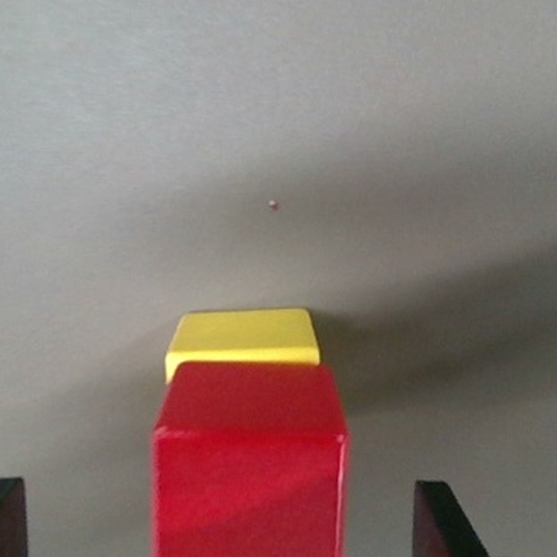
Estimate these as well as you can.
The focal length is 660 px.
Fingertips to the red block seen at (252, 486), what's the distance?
around 0.8 centimetres
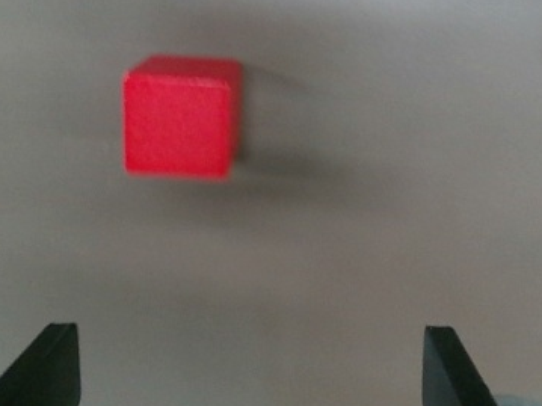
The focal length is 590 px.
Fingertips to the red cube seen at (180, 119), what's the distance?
around 12.8 centimetres
